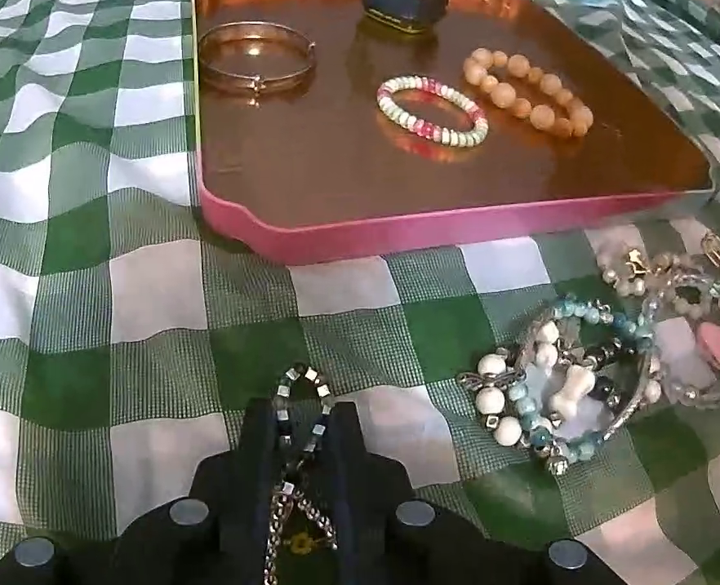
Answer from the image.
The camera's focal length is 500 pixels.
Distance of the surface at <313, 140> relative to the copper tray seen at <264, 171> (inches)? 1.1
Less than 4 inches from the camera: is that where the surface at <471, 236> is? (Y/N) N
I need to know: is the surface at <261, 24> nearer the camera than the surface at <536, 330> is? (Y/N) N
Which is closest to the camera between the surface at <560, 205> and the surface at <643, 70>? surface at <560, 205>
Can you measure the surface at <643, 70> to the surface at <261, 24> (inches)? 11.2
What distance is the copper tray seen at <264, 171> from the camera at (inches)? 7.3
